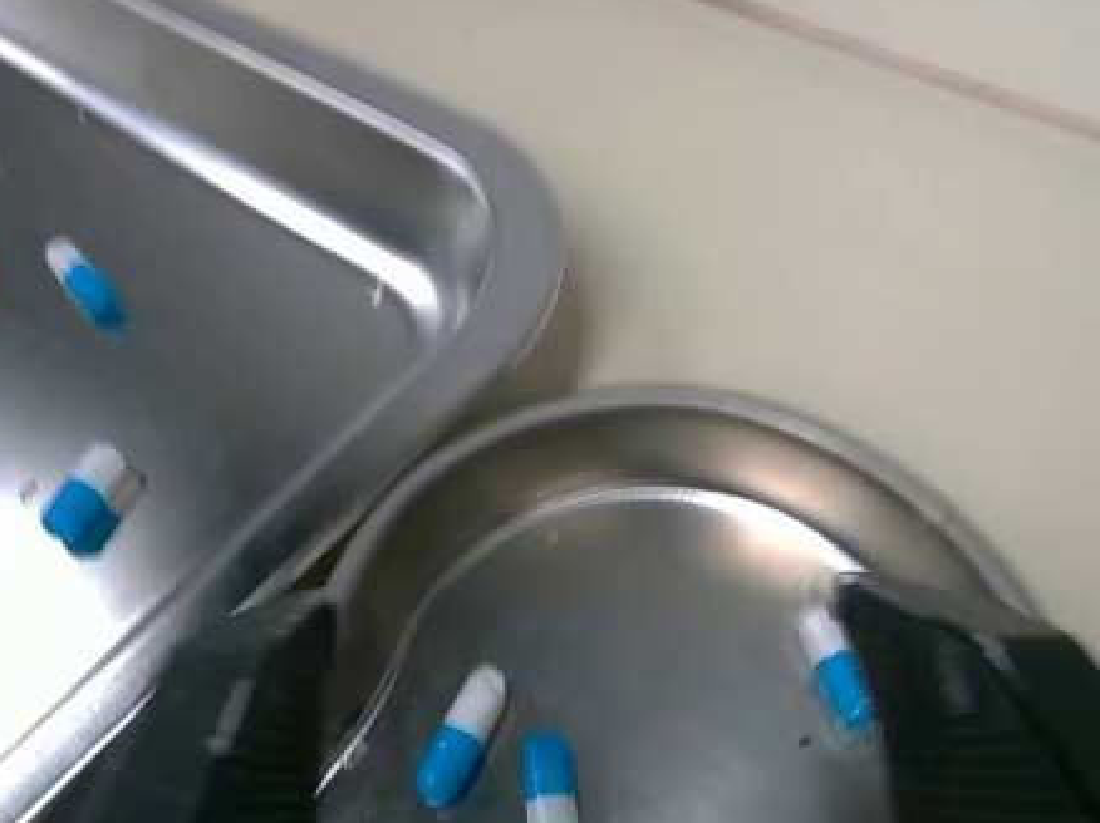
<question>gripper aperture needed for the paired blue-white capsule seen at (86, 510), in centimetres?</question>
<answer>1.2 centimetres.</answer>
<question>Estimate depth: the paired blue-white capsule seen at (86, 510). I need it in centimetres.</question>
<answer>17.9 centimetres.</answer>
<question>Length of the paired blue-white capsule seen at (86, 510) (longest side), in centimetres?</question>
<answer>1.9 centimetres.</answer>
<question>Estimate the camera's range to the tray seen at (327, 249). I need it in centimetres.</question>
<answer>21.1 centimetres.</answer>
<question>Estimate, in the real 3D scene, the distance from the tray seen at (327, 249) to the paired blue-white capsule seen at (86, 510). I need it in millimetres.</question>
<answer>76 millimetres.</answer>
